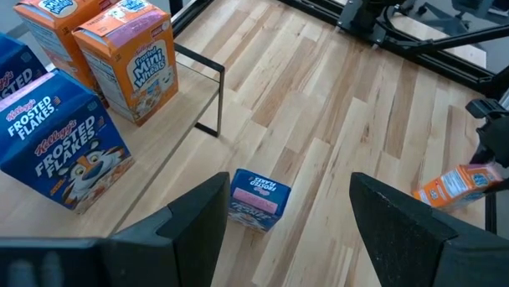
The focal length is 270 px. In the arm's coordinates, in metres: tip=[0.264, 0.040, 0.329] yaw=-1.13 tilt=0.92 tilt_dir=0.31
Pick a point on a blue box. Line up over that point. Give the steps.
Blue box: pixel (256, 198)
Spot straight below the gripper: (238, 273)
Offset right in the image ≈ 0.010 m
Offset up in the image ≈ 0.070 m
Image right, in the arm's axes = (cos(yaw), sin(yaw)) = (cos(-1.13), sin(-1.13)) = (0.427, -0.904)
Image up, in the arm's axes = (-sin(yaw), cos(yaw)) = (0.904, 0.427)
Move = offset right × image right + offset up × image up = 0.010 × (0.427, -0.904) + 0.070 × (0.904, 0.427) = (0.068, 0.021) m
Goal = tip + move = (0.264, 0.040) + (0.068, 0.021) = (0.332, 0.061) m
Distance to move = √(0.068² + 0.021²) = 0.071 m
Lined up to begin with (within 0.02 m)? 0.071 ≥ 0.02, so no
